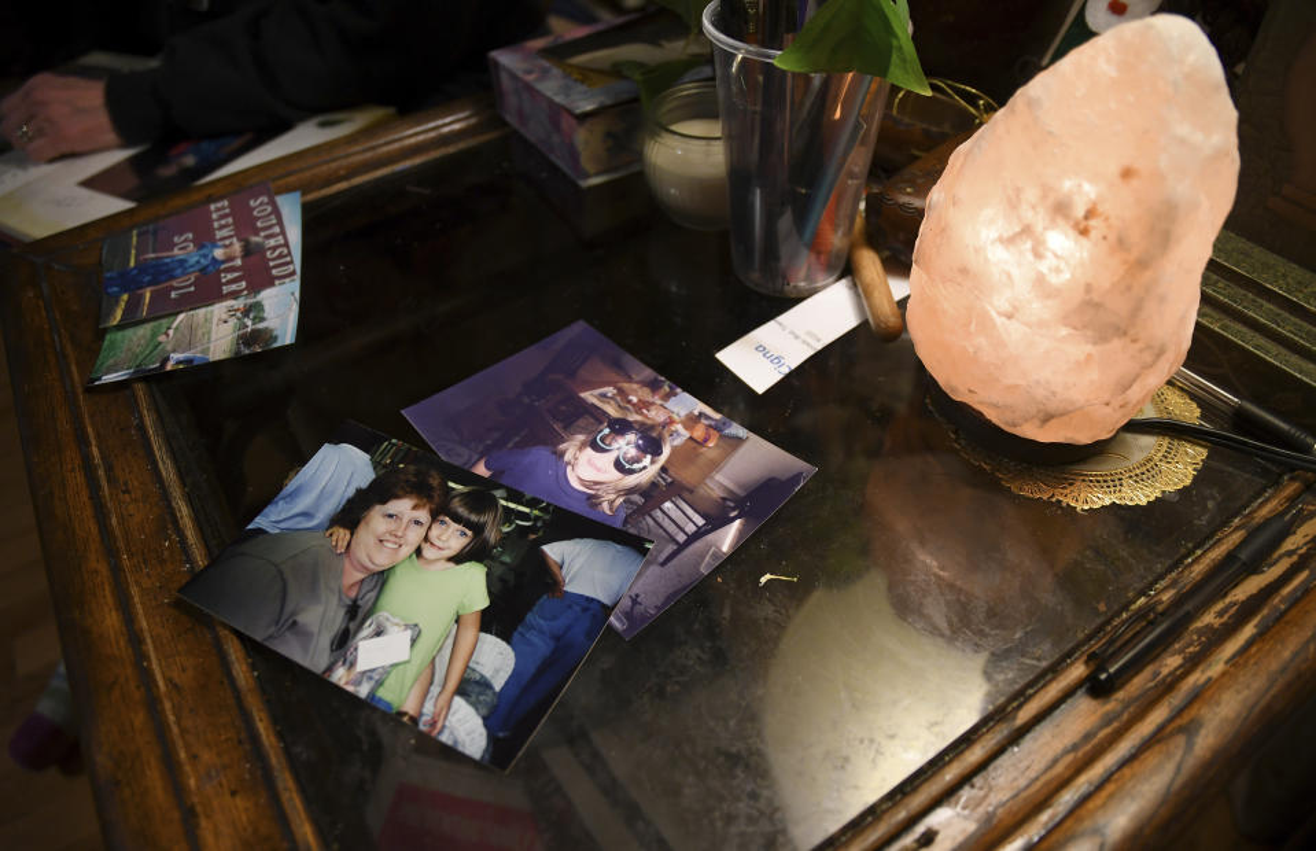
Input: How far into the scene is the photograph on table at (421, 589), counting from the camera?
Output: 38.5 cm
Input: Check whether the distance from the camera to the surface at (146, 647) is below 20 cm. True or false?
Output: False
Input: So how far is the pink salt rock at (1079, 234) from the photograph on table at (421, 589)?
Output: 28.4 cm
Input: whats closer to the camera the gold doily at (1109, 467) or the pink salt rock at (1079, 234)
Output: The pink salt rock
